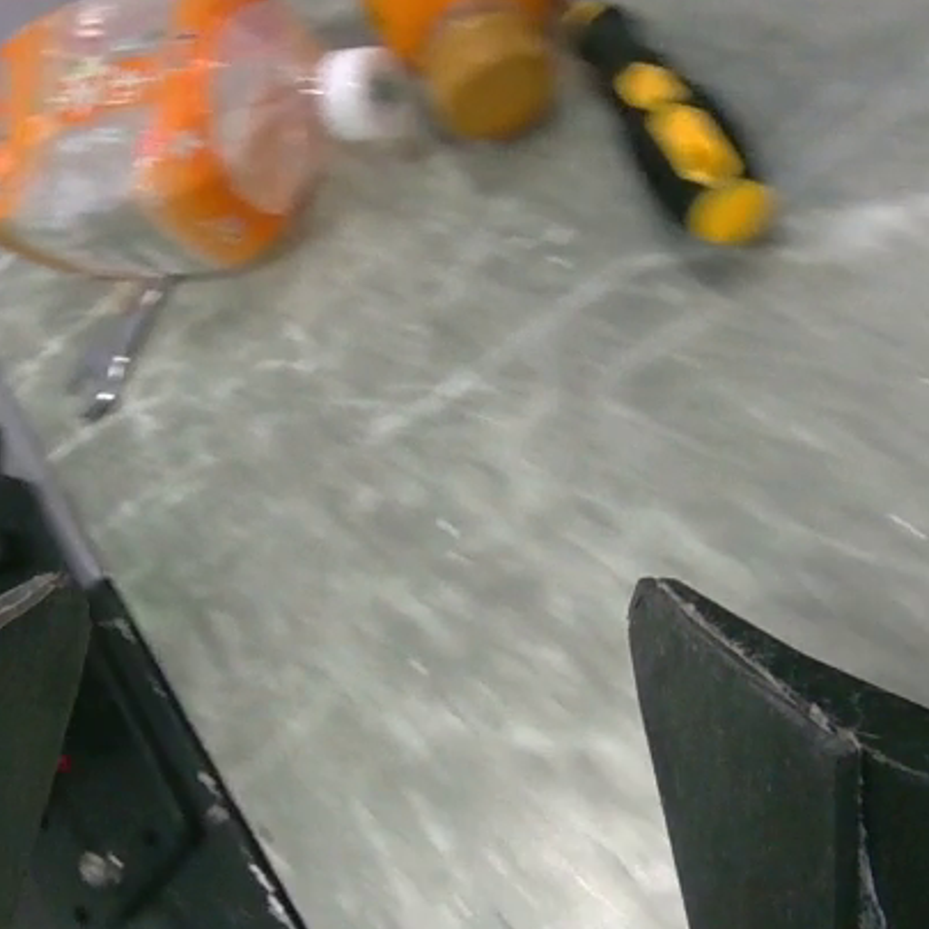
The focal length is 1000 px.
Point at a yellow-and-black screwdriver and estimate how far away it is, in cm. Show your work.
Location: (684, 136)
Endpoints: (628, 141), (710, 96)
Apparent size = √((710 - 628)² + (141 - 96)²) = 94 px
True size ≈ 2.5 cm
Depth = focal length × true size / apparent size = 1000 × 2.5 / 94 = 26.6 cm
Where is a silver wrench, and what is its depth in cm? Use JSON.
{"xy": [104, 370], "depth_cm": 43.6}
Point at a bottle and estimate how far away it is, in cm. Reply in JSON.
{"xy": [166, 99], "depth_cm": 35.2}
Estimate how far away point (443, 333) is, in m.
0.340
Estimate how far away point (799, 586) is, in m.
0.254
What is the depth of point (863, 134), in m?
0.278
